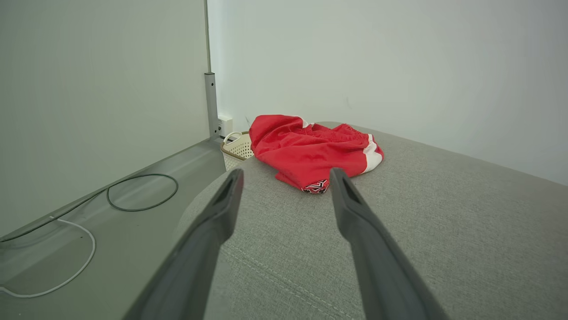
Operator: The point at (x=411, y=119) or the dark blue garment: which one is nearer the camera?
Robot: Can't see any dark blue garment
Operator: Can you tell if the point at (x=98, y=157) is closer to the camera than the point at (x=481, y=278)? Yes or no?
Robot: No
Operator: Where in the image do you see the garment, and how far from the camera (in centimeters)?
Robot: (x=310, y=149), 32.4 centimetres
